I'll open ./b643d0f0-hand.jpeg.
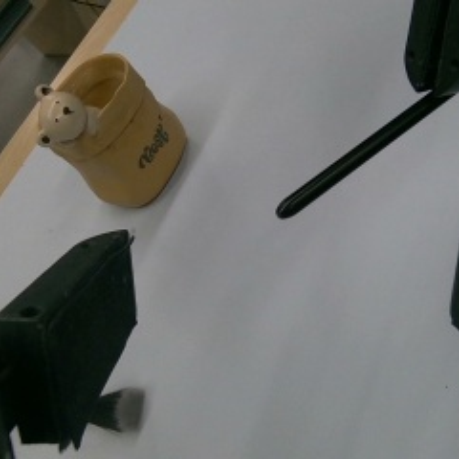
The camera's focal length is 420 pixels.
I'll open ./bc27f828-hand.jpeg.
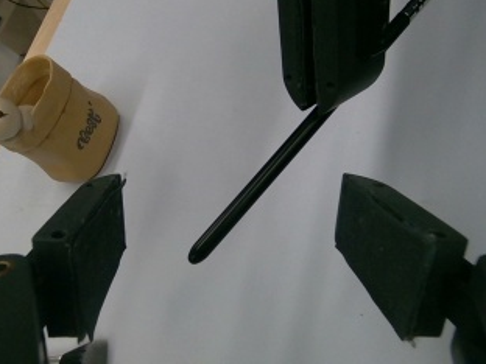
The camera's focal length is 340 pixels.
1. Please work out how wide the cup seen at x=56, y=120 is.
approx. 9.8 cm
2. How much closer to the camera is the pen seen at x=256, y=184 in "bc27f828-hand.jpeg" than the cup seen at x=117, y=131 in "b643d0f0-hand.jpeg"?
15.2 cm
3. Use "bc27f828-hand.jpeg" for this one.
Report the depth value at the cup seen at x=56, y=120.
approx. 25.1 cm
